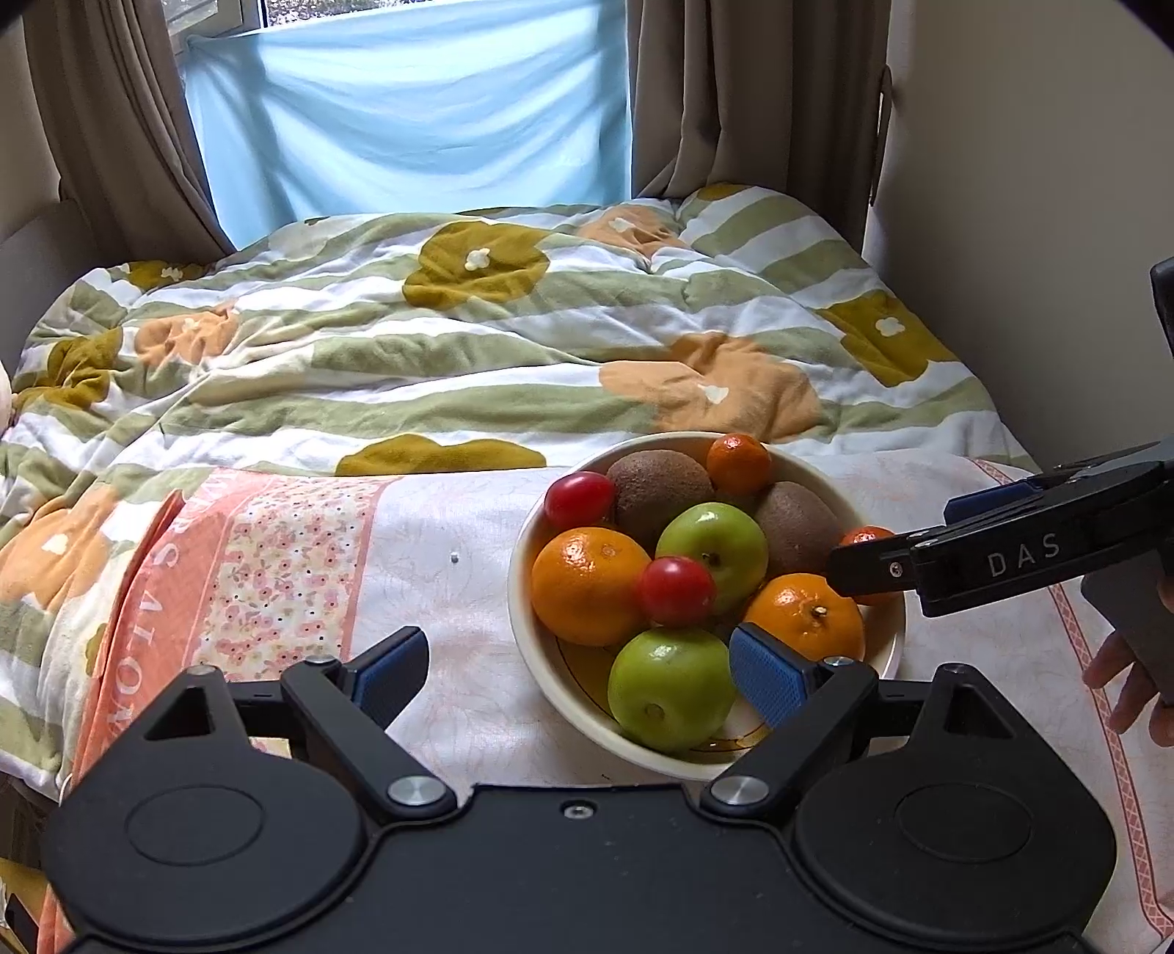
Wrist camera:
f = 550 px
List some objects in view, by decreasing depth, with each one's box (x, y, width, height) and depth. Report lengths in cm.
1. light blue cloth: [183, 0, 447, 247]; 107.1 cm
2. brown curtain: [627, 0, 263, 250]; 87.2 cm
3. floral striped duvet: [0, 186, 1029, 609]; 74.8 cm
4. floral tablecloth: [79, 451, 1095, 503]; 30.2 cm
5. orange fruit: [706, 433, 66, 62]; 29.1 cm
6. brown kiwi: [607, 449, 106, 106]; 27.9 cm
7. red tomato: [544, 471, 71, 60]; 27.1 cm
8. brown kiwi: [754, 481, 91, 97]; 26.6 cm
9. white bowl: [508, 432, 397, 350]; 24.9 cm
10. green apple: [655, 502, 114, 111]; 24.4 cm
11. orange fruit: [531, 527, 119, 120]; 23.9 cm
12. red tomato: [637, 556, 79, 71]; 22.0 cm
13. orange fruit: [743, 573, 122, 88]; 21.9 cm
14. green apple: [608, 627, 128, 126]; 20.5 cm

